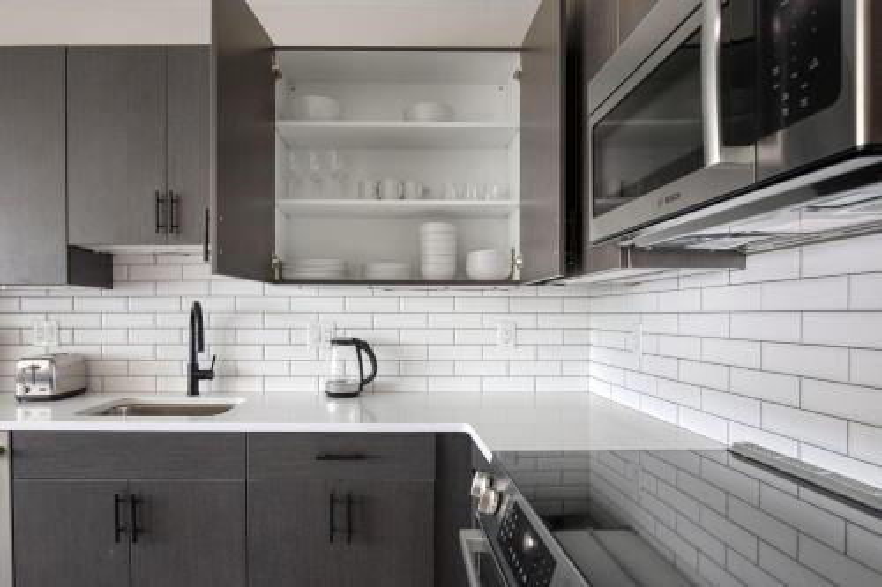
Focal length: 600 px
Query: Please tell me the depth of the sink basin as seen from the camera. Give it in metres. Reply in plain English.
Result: The depth is 2.53 meters.
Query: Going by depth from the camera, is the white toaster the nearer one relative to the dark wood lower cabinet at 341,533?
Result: no
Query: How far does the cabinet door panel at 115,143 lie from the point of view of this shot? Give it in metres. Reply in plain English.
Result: 2.28 meters, roughly.
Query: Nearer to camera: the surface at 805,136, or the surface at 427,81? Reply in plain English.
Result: The closer one is the surface at 805,136.
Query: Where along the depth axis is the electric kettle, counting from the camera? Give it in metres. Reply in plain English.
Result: The camera is 2.62 meters from the electric kettle.
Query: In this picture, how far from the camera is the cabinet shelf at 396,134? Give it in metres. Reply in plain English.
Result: Close to 2.41 meters.
